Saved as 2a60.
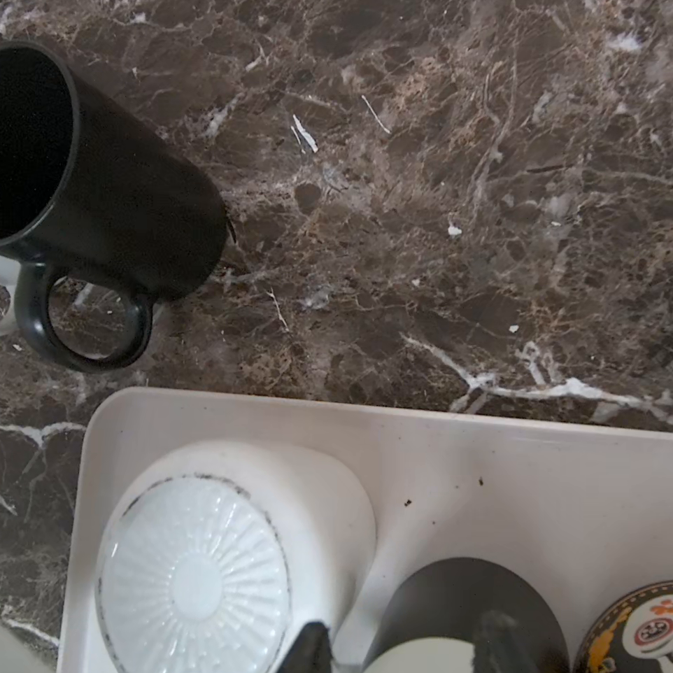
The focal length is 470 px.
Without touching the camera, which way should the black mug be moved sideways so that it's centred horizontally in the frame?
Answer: right
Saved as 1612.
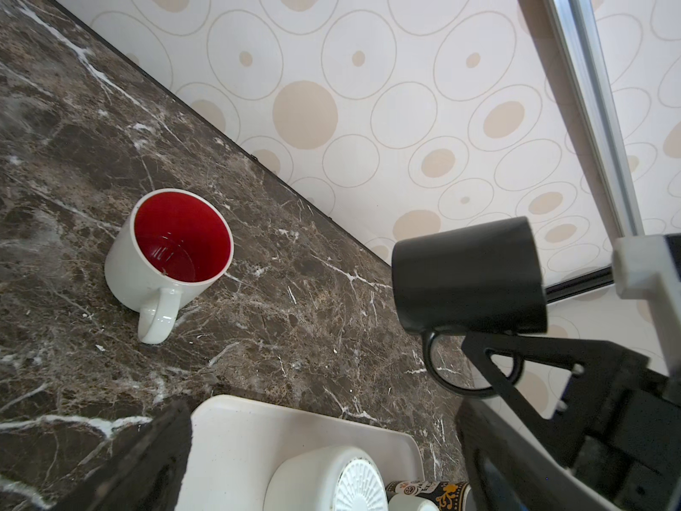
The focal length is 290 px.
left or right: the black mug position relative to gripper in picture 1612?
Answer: right
